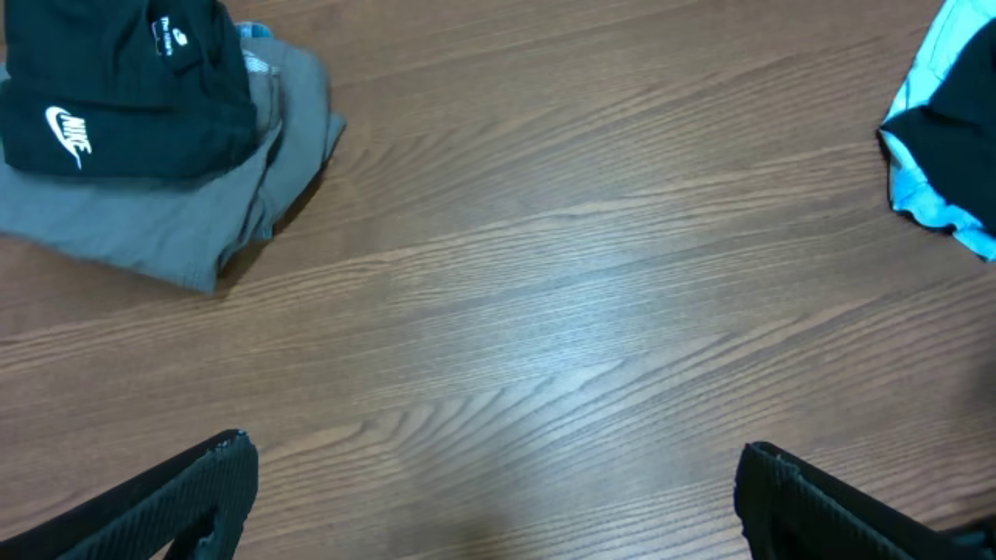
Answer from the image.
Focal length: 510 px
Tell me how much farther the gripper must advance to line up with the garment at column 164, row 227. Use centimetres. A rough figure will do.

34

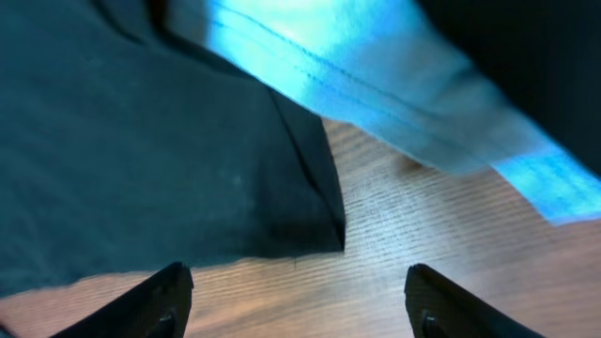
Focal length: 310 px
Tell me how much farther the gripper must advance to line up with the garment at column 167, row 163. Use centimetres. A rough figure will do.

6

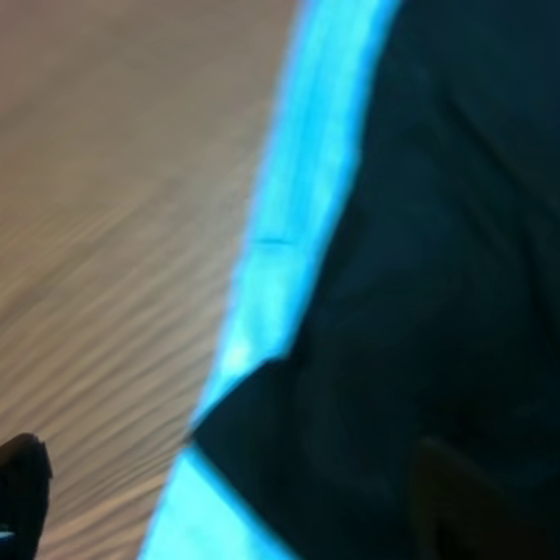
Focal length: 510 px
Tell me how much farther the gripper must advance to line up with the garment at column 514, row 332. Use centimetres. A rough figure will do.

10

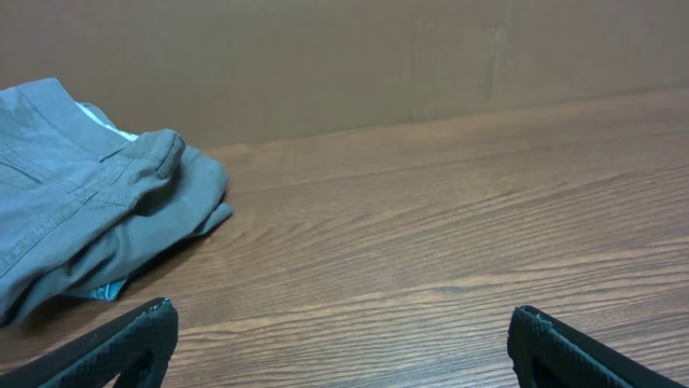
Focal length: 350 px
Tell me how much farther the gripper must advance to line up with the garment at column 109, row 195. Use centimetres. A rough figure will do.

21

